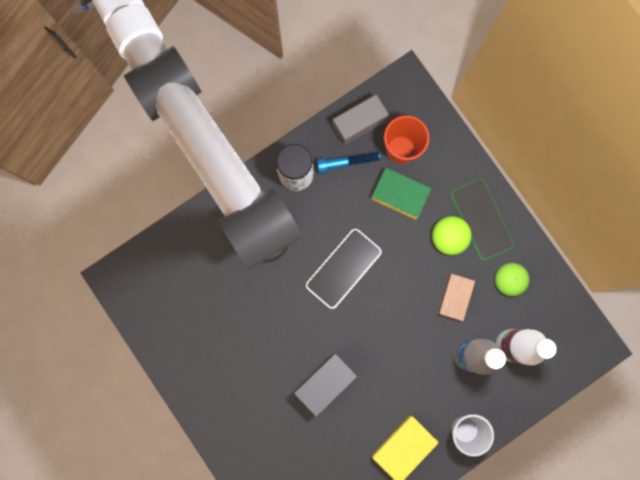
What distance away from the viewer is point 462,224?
57.59 inches

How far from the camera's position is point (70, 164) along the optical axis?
8.084ft

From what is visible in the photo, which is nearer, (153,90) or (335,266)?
(153,90)

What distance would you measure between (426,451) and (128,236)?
4.349 feet

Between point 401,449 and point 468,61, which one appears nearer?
point 401,449

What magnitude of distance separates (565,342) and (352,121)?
57.9cm

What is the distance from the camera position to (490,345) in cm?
133.5

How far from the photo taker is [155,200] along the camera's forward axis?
8.046 feet

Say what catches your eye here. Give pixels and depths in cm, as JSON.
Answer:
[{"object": "bottle", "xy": [478, 355], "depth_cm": 132.3}, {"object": "sponge", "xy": [401, 193], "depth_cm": 149.7}]

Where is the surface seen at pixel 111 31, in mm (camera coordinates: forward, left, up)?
(1145, 301, 301)

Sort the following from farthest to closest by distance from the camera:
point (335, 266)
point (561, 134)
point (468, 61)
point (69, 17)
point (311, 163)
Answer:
point (468, 61)
point (69, 17)
point (561, 134)
point (335, 266)
point (311, 163)

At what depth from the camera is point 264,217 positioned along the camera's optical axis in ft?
3.30

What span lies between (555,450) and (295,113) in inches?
50.93

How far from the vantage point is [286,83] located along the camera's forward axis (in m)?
2.49

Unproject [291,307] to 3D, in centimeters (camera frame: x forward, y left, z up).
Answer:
(150.4, 5.4, -12.8)

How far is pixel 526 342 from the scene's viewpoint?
1329 mm

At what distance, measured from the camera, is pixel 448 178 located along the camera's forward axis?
5.027 feet

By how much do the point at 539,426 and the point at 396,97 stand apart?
128.6 centimetres
